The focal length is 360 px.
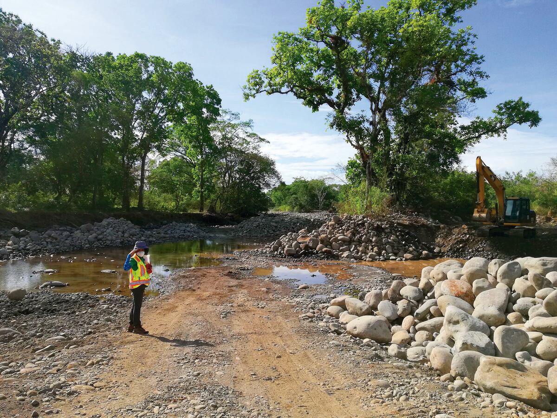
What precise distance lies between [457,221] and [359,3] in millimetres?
15415

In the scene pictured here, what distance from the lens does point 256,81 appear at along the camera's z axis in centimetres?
2522

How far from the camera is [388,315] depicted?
6730mm

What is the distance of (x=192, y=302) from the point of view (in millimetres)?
8102

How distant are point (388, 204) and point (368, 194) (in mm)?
1718

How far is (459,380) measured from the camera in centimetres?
432

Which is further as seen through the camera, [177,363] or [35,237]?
[35,237]

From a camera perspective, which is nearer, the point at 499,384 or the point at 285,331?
the point at 499,384

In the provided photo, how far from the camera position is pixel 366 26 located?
22125 millimetres

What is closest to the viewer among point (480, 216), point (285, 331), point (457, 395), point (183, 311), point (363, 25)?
point (457, 395)

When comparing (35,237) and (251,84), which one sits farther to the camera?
(251,84)

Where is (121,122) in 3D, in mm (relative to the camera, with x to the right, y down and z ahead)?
(-11800, -6466, 27250)

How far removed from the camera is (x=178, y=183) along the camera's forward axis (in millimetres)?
36656

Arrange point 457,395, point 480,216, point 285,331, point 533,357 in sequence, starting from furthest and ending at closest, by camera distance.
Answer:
point 480,216 → point 285,331 → point 533,357 → point 457,395

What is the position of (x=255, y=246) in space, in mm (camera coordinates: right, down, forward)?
(-1328, 2144, 20562)

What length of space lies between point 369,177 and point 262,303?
17.5 metres

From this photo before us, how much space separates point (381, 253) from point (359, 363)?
38.0ft

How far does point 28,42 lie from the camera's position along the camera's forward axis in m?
20.6

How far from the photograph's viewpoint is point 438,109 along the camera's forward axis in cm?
2169

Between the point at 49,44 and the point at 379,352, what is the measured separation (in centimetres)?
2518

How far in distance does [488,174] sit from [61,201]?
2502 cm

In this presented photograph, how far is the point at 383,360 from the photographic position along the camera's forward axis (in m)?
5.07

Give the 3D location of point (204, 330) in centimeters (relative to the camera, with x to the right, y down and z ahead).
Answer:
(-124, 204, 609)
